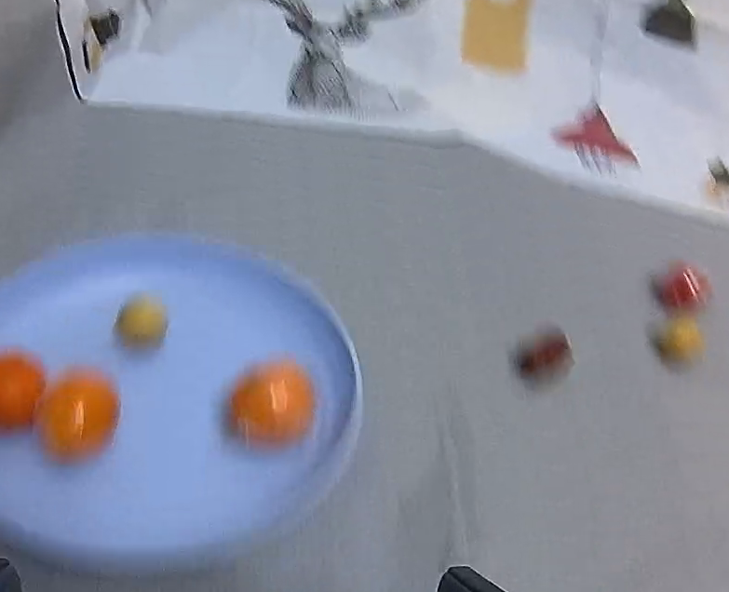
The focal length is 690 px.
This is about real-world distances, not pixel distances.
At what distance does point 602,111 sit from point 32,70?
0.493 metres

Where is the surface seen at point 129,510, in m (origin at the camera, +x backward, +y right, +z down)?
(-0.271, -0.098, 0.089)

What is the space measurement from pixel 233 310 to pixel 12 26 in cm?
29.6

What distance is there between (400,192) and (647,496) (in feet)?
0.903

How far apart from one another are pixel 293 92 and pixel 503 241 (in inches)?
9.55

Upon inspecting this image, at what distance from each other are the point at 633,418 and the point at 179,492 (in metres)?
0.245

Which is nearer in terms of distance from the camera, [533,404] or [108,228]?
[533,404]

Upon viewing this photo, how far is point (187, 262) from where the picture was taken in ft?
1.244

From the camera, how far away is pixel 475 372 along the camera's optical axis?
0.371 metres

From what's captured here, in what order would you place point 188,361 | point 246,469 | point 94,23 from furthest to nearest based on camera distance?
point 94,23 > point 188,361 > point 246,469

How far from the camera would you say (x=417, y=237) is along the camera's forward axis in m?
0.462

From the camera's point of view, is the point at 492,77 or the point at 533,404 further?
the point at 492,77

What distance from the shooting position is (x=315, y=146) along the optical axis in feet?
1.777

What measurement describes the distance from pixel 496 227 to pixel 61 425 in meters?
0.323

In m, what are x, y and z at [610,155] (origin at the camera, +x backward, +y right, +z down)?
(-0.596, 0.224, -0.130)

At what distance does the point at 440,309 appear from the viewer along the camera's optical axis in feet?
1.339

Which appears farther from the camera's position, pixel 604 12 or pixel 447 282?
pixel 604 12

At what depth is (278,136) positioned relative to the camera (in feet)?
1.796

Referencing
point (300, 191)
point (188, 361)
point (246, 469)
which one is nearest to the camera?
point (246, 469)

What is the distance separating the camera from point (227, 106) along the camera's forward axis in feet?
1.905

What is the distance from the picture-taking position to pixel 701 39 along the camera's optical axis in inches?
23.46

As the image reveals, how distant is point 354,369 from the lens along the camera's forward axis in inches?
12.86

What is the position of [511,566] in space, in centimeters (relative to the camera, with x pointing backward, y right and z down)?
(-28.0, 6.7, 11.2)
